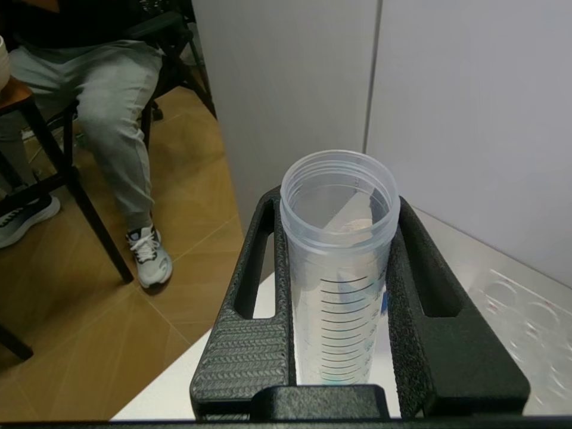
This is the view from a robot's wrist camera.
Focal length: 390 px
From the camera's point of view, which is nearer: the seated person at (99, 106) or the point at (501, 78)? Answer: point at (501, 78)
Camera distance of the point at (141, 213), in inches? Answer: 54.1
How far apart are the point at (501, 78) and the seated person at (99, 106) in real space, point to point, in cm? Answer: 112.5
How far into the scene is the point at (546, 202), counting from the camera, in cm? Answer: 39.6
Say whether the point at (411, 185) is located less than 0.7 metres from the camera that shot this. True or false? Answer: True
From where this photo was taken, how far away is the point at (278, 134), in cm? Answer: 72.1
